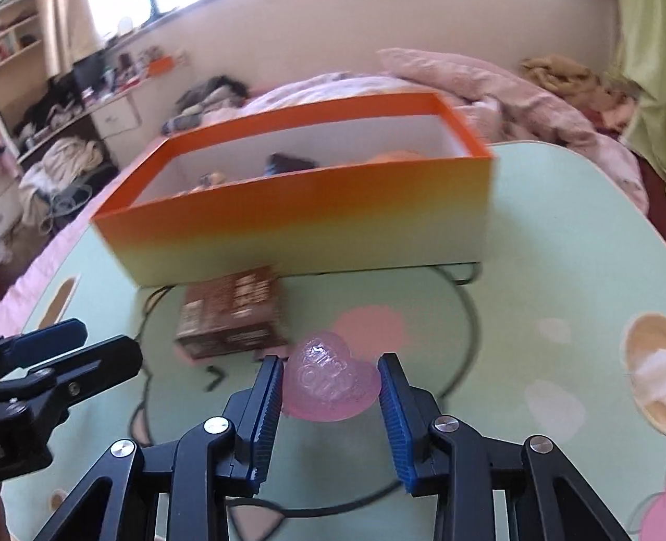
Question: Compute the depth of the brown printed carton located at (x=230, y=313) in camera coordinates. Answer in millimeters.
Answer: 151 millimeters

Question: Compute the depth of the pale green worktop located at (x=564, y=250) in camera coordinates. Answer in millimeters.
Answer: 169 millimeters

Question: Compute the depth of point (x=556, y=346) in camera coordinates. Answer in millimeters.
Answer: 128 millimeters

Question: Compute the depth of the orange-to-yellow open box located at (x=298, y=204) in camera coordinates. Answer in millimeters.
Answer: 152 millimeters

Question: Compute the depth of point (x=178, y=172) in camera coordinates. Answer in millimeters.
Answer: 268 millimeters

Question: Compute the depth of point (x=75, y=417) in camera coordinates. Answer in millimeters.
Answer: 137 millimeters

